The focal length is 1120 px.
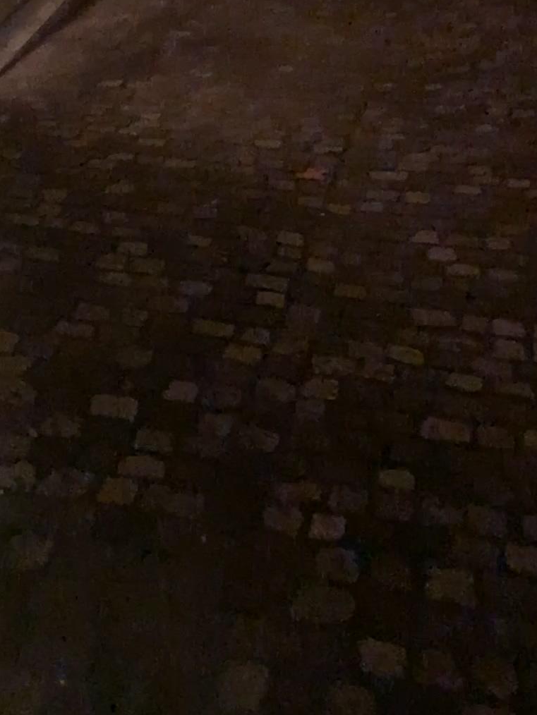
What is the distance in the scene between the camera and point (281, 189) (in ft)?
11.5

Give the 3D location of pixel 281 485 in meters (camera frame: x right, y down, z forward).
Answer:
(0.02, 0.24, 2.09)

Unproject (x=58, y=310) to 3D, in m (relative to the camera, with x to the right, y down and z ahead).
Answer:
(-0.50, -0.11, 2.63)

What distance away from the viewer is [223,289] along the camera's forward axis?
2815mm

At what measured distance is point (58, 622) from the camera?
171 cm

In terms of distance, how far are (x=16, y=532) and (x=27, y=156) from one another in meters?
2.00

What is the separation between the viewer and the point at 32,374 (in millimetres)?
2352

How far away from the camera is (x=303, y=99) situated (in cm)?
440

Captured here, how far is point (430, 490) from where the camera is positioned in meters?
2.11

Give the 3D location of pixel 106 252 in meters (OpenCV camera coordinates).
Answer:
(-0.43, -0.28, 2.96)

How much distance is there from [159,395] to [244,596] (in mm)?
628

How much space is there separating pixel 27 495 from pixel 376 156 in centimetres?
222

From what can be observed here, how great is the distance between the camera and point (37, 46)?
488cm

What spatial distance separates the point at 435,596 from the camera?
185 centimetres

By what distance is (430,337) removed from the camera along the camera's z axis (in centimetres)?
265
